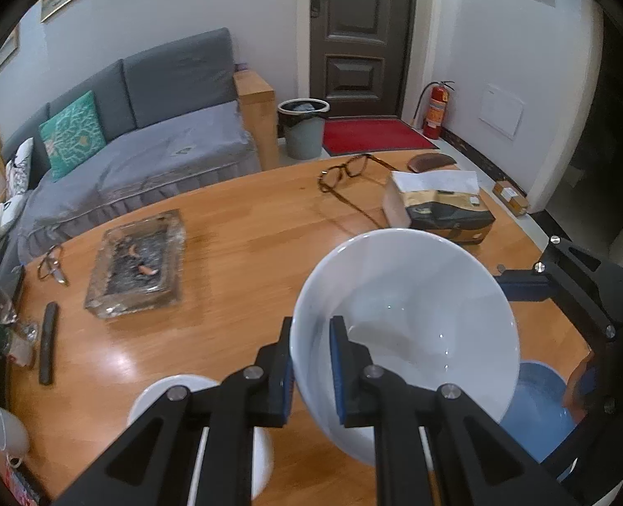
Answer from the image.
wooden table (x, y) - (241, 235)
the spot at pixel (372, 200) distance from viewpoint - 42 cm.
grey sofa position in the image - (159, 144)
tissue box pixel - (440, 210)
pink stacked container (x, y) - Not in view.
